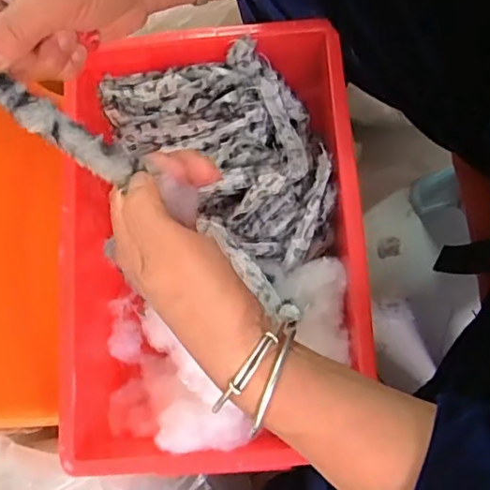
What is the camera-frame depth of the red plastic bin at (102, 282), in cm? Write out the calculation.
Edges: (222, 26), (222, 472)
Real size parallel to the image plane ≈ 38.9 cm
Size in pixels = 472 − 26 = 446 px
Focal length ≈ 550 px
Distance = focal length × real size / size in pixels = 550 × 38.9 / 446 = 48.0 cm
